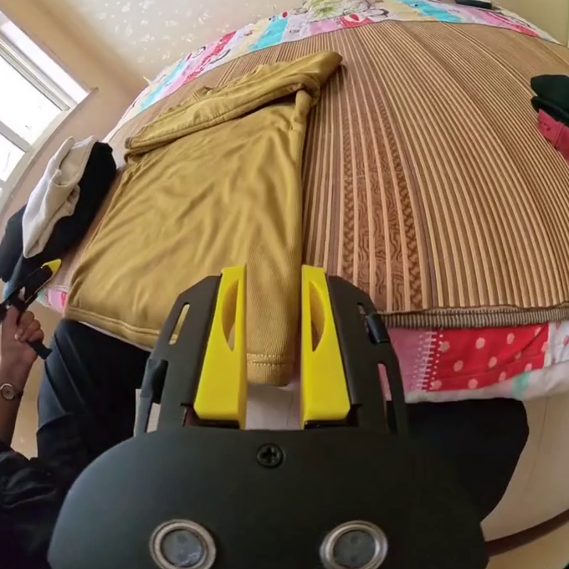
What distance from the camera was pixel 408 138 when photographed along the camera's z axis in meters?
0.243

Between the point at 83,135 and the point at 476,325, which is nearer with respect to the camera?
the point at 476,325

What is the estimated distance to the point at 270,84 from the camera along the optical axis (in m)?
0.335

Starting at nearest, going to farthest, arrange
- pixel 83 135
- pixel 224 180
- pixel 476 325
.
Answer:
1. pixel 476 325
2. pixel 224 180
3. pixel 83 135

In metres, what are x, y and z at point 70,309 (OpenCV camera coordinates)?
(-0.443, 0.056, 0.361)

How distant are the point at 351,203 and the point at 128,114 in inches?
61.38

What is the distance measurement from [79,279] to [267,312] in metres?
0.442

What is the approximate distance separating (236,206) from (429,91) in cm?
37.2

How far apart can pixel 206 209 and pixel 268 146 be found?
0.133 meters

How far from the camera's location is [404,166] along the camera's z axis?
0.230 meters

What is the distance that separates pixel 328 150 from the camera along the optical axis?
0.922 feet

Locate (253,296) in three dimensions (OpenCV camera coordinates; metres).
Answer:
(-0.029, 0.012, 0.220)

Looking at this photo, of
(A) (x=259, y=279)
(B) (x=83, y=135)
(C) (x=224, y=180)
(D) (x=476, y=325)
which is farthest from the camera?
(B) (x=83, y=135)

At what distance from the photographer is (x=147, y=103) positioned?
0.875 meters

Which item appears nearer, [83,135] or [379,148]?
[379,148]

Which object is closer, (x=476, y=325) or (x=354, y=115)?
(x=476, y=325)

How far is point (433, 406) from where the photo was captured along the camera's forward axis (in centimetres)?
18.0

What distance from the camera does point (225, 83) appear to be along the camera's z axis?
1.768 ft

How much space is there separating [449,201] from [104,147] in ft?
3.028

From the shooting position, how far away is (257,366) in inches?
7.58

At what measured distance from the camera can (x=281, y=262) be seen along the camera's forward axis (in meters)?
0.227

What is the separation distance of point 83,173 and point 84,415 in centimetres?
65.9

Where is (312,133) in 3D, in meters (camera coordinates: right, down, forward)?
(0.045, -0.226, 0.308)
